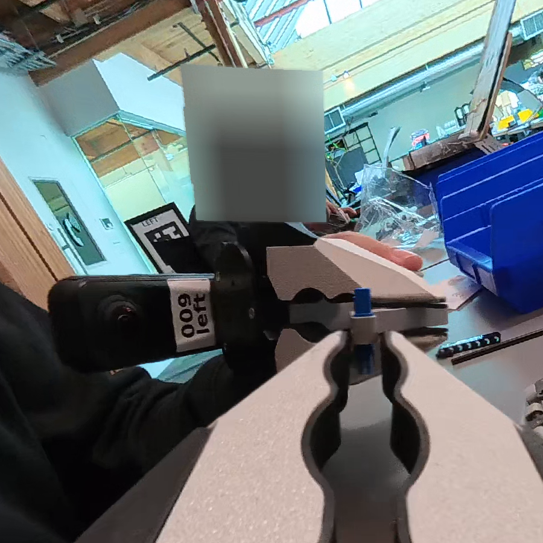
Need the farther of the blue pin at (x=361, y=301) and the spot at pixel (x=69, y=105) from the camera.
the spot at pixel (x=69, y=105)
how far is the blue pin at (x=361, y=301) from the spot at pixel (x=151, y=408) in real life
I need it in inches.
12.4 in
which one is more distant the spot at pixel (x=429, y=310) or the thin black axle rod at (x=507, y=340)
the thin black axle rod at (x=507, y=340)
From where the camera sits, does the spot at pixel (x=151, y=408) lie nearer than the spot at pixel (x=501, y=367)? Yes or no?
no
